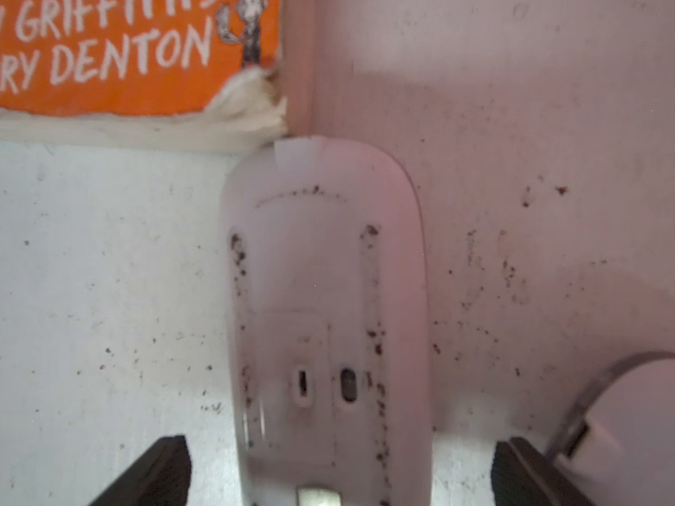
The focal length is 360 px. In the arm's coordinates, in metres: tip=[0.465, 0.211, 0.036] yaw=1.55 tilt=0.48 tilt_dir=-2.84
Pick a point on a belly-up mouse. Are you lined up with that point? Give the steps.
Belly-up mouse: pixel (328, 322)
Going straight down, the gripper lands at: (350, 459)
Gap right in the picture ~ -0.005 m
Gap up in the picture ~ 0.035 m
Picture right, in the arm's axes = (cos(yaw), sin(yaw)) = (cos(1.55), sin(1.55)) = (0.021, 1.000)
Picture up, in the arm's axes = (-sin(yaw), cos(yaw)) = (-1.000, 0.021)
Move = gap right * picture right + gap up * picture up = -0.005 * (0.021, 1.000) + 0.035 * (-1.000, 0.021) = (-0.035, -0.004) m
Target = tip + move = (0.465, 0.211) + (-0.035, -0.004) = (0.430, 0.207) m
Distance to move = sqrt((-0.035)**2 + (-0.004)**2) = 0.035 m
Lined up (within 0.02 m)? 0.035 >= 0.02, so no
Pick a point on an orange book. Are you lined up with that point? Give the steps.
Orange book: pixel (72, 28)
Going straight down, the gripper lands at: (350, 459)
Gap right in the picture ~ -0.070 m
Gap up in the picture ~ 0.103 m
Picture right, in the arm's axes = (cos(yaw), sin(yaw)) = (cos(1.55), sin(1.55)) = (0.021, 1.000)
Picture up, in the arm's axes = (-sin(yaw), cos(yaw)) = (-1.000, 0.021)
Move = gap right * picture right + gap up * picture up = -0.070 * (0.021, 1.000) + 0.103 * (-1.000, 0.021) = (-0.104, -0.068) m
Target = tip + move = (0.465, 0.211) + (-0.104, -0.068) = (0.361, 0.143) m
Distance to move = sqrt((-0.104)**2 + (-0.068)**2) = 0.124 m
Lined up (within 0.02 m)? 0.124 >= 0.02, so no
